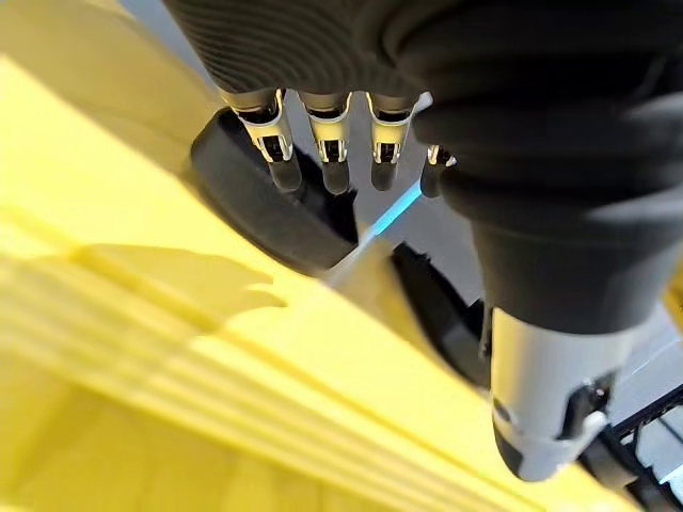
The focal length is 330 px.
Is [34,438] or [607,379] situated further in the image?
[34,438]

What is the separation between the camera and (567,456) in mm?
74

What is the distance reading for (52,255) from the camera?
0.436 feet

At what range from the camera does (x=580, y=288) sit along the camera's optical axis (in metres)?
0.055

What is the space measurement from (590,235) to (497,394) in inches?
1.70

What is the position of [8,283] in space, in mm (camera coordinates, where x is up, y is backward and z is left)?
(-3, -115, 118)

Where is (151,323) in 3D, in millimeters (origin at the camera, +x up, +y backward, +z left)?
(-21, -142, 84)

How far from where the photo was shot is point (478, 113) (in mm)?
50

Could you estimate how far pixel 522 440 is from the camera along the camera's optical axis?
0.246 ft

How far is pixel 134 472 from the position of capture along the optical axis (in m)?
0.105

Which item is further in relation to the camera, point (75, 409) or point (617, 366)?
point (75, 409)

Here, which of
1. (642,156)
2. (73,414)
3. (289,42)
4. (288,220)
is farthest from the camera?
(288,220)

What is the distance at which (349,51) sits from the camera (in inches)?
2.74

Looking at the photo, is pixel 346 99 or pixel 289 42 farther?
pixel 346 99

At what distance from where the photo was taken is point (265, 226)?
25.1 centimetres

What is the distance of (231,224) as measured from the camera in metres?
0.247

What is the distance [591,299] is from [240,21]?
0.084 meters

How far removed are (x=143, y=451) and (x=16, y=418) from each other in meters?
0.036

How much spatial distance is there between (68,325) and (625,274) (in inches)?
6.29

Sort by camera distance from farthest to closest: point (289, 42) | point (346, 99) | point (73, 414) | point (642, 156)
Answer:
point (346, 99), point (73, 414), point (289, 42), point (642, 156)

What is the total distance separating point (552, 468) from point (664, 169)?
2.69 inches

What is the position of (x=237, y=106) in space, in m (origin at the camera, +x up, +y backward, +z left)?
(0.062, -0.123, 0.041)
